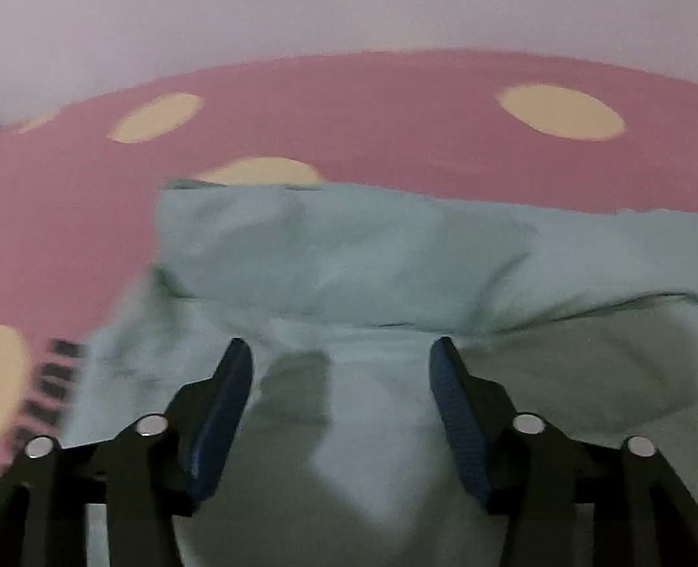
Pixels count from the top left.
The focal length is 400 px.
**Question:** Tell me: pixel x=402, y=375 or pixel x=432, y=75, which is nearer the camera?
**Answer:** pixel x=402, y=375

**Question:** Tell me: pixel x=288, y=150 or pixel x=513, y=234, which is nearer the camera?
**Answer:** pixel x=513, y=234

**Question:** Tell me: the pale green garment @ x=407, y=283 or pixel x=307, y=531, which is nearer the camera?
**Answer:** pixel x=307, y=531

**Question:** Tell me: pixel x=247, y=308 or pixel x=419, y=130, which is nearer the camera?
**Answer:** pixel x=247, y=308

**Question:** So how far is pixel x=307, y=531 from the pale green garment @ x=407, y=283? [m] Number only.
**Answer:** 0.099

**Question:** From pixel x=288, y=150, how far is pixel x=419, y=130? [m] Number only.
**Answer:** 0.097

